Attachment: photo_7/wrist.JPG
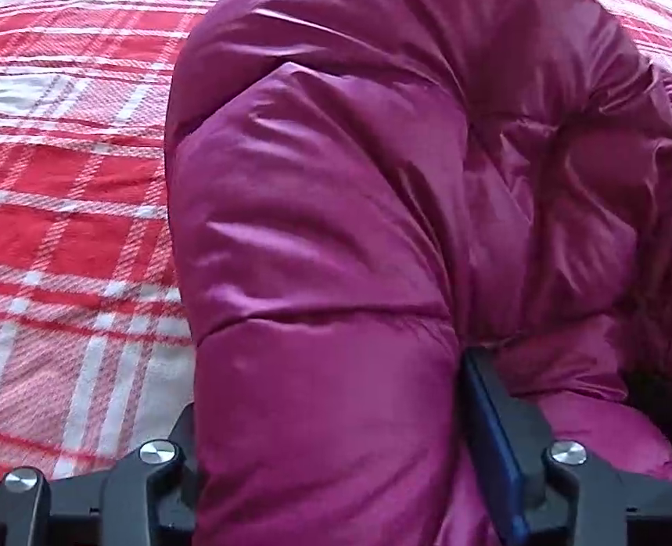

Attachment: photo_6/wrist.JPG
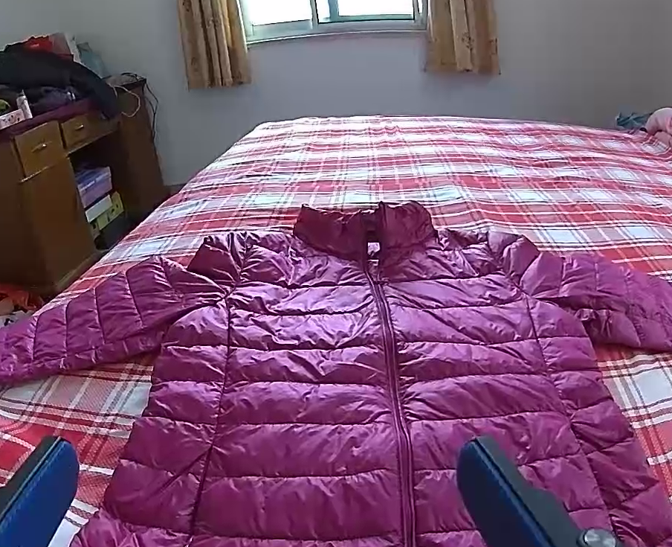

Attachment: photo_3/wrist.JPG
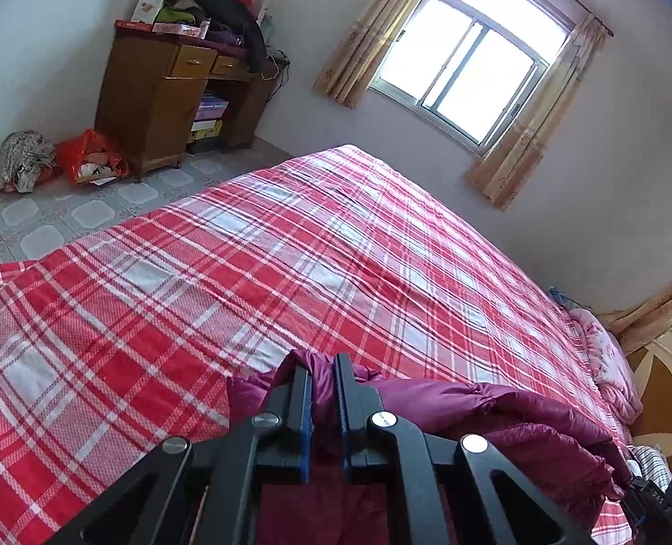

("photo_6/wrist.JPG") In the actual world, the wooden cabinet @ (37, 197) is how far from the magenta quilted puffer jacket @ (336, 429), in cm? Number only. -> 165.2
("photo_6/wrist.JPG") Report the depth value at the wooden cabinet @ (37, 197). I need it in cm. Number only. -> 146.3
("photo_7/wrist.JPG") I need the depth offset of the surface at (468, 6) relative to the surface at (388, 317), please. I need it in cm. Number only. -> 2.7
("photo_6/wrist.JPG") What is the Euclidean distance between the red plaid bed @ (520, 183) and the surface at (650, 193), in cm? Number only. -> 32.3
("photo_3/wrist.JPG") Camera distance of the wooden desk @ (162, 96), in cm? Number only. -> 101.9
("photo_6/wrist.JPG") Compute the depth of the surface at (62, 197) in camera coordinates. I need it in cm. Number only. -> 161.1
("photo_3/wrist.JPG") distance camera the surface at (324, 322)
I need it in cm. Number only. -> 35.2
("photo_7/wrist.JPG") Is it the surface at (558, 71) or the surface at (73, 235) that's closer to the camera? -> surface at (558, 71)
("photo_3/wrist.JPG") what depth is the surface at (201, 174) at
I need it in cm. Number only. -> 152.1
